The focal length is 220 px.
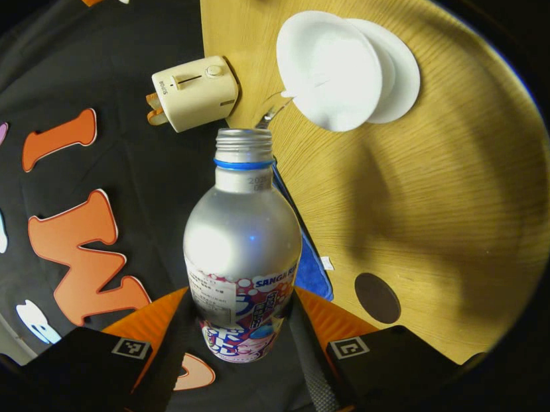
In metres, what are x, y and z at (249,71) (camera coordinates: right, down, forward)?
(-0.032, -0.252, 0.282)

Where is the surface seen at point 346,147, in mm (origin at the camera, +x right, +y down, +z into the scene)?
(74, -65, 198)

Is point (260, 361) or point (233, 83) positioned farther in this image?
point (260, 361)

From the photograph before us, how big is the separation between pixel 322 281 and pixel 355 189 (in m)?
0.243

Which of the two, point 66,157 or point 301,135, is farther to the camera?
point 66,157

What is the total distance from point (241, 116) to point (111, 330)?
469 mm

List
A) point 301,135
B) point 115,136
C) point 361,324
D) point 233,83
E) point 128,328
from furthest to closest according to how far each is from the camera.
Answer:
point 115,136, point 233,83, point 301,135, point 361,324, point 128,328

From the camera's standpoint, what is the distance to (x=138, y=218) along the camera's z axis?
443 millimetres

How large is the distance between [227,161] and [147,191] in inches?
18.98

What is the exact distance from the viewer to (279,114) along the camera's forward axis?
0.283m

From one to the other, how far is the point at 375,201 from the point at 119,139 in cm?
58.1

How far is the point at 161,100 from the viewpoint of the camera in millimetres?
297

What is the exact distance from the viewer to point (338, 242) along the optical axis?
0.291m

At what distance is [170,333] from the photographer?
77 millimetres

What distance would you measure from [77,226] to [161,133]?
36.9 centimetres

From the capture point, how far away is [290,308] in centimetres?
12.5

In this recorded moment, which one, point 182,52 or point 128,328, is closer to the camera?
point 128,328

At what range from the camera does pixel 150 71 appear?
37.3 cm

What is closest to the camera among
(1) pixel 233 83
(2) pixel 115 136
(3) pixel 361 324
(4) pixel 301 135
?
(3) pixel 361 324

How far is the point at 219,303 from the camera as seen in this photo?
0.093m

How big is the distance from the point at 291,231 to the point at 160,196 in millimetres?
475

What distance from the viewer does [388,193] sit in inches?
6.77

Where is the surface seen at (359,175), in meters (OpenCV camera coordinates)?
(0.086, -0.034, 0.198)
